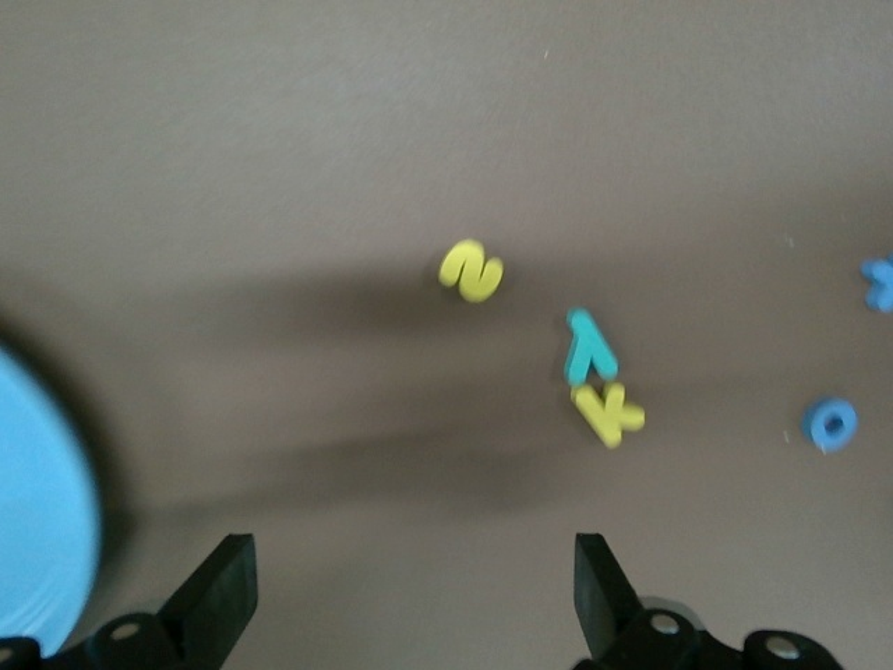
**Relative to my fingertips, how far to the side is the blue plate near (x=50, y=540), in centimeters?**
15 cm to the left

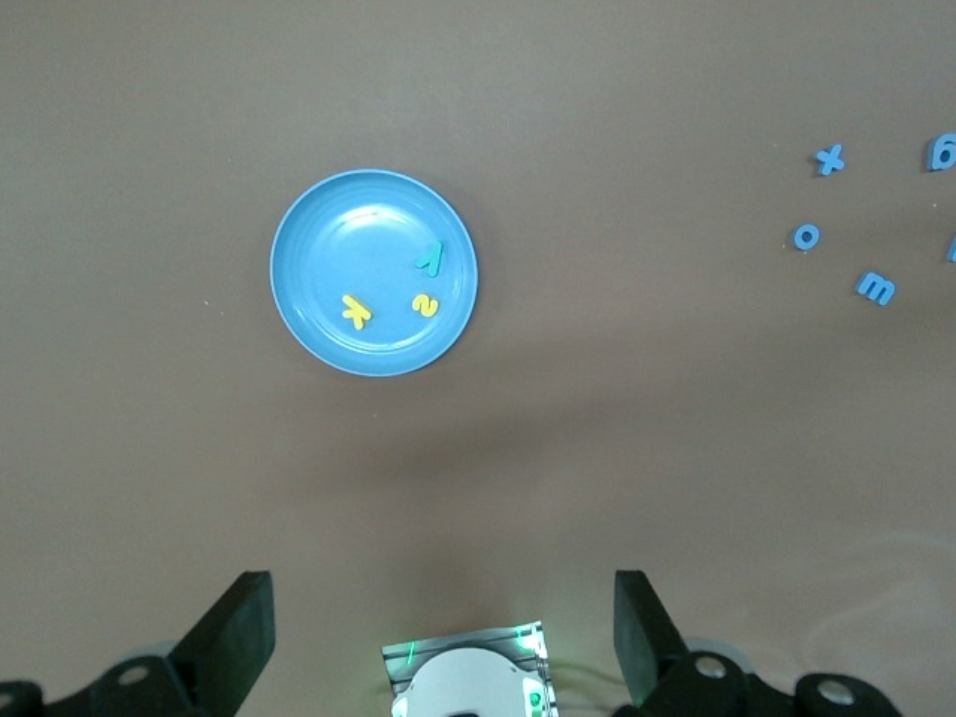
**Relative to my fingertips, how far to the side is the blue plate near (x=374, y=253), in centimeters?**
10 cm to the left

